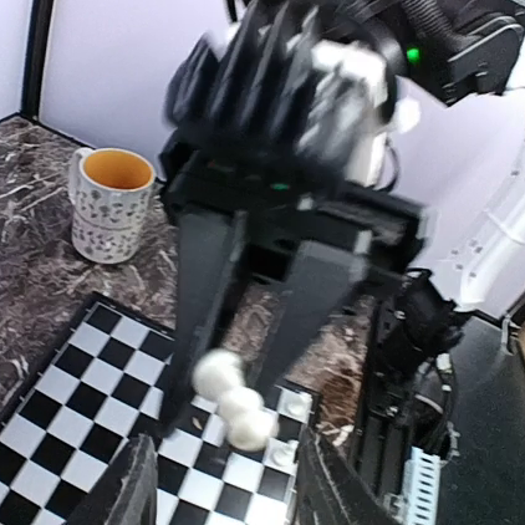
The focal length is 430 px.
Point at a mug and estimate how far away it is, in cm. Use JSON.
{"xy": [112, 214], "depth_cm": 46.6}
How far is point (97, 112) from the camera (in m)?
0.771
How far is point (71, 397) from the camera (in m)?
0.358
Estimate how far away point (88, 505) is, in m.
0.064
